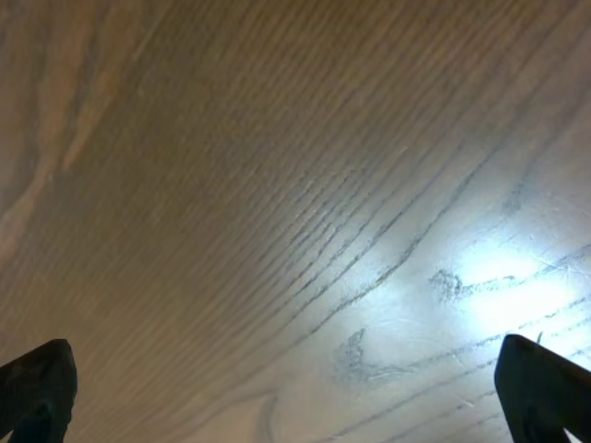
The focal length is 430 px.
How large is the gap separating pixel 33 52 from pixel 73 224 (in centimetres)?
9.4

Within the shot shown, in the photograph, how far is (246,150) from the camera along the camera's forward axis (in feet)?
0.686

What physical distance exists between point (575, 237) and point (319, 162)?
0.404ft

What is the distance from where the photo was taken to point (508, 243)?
0.677 feet

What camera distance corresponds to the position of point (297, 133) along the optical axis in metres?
0.202

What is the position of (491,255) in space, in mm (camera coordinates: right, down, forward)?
(95, 16, 210)

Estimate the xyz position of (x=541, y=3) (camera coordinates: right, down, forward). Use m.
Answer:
(0.095, -0.084, 0.166)

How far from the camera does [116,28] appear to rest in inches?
7.70

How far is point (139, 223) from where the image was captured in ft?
0.776

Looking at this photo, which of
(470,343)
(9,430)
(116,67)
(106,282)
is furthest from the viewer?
(106,282)

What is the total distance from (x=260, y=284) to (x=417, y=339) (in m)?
0.091

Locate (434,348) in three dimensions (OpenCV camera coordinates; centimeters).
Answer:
(7.6, 7.0, 23.7)

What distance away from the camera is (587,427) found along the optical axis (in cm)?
7.0

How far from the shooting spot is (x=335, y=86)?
190 millimetres

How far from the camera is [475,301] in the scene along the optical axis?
22.2cm

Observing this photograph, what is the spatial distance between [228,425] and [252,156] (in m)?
0.189

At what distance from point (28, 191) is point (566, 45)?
27.6cm

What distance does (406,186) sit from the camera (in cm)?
20.3

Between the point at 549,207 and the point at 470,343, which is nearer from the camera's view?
the point at 549,207

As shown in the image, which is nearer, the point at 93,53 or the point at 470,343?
the point at 93,53

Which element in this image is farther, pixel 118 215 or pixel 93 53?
pixel 118 215

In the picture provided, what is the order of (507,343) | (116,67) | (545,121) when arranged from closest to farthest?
(507,343) < (545,121) < (116,67)
